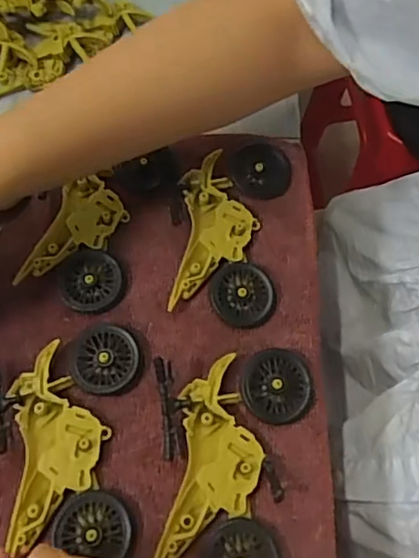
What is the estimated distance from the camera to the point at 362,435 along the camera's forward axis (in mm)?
398

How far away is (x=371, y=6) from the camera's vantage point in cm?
25.9

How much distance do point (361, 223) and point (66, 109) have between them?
267 millimetres

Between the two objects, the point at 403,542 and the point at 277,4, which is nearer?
the point at 277,4

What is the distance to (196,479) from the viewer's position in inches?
12.07

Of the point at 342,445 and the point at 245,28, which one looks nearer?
the point at 245,28

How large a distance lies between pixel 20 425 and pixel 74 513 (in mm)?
51

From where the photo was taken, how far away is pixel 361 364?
0.428 m

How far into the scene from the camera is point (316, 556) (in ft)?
0.977

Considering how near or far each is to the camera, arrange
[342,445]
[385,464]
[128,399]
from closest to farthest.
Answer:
[128,399] → [385,464] → [342,445]

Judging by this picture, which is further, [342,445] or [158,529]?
[342,445]

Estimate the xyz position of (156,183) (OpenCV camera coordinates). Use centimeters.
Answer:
(-3.3, -6.1, 37.0)

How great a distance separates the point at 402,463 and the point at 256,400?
0.338ft

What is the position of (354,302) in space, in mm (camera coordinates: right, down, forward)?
(117, 18, 477)

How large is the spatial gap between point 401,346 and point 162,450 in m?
0.173

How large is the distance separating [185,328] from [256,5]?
0.183 meters

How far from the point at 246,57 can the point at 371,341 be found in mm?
226

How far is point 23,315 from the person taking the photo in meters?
0.347

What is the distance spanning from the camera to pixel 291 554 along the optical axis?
11.70 inches

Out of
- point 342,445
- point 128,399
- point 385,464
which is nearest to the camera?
point 128,399

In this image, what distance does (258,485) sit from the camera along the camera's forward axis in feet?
1.016

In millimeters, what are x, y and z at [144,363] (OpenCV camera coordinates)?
(-35, 45, 336)

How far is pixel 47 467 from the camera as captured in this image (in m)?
0.313
